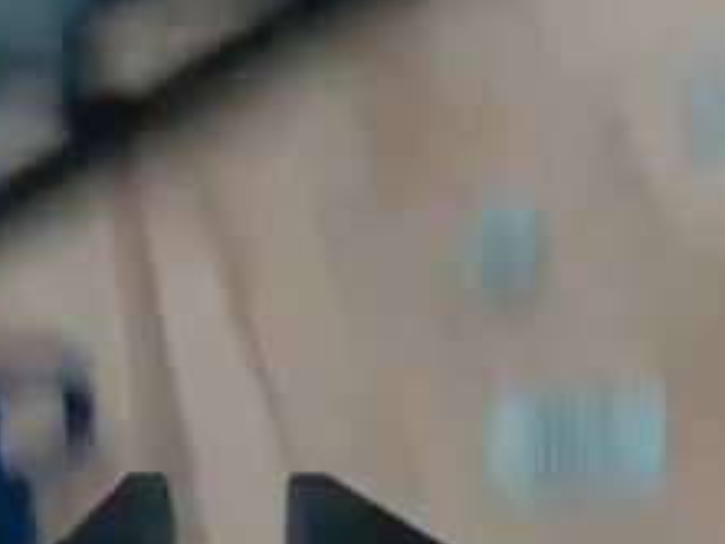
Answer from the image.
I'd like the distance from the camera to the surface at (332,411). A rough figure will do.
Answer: 467 mm.
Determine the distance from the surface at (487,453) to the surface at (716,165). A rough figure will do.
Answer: 154 mm.
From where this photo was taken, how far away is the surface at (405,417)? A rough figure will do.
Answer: 449 mm.
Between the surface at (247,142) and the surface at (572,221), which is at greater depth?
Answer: The surface at (247,142).
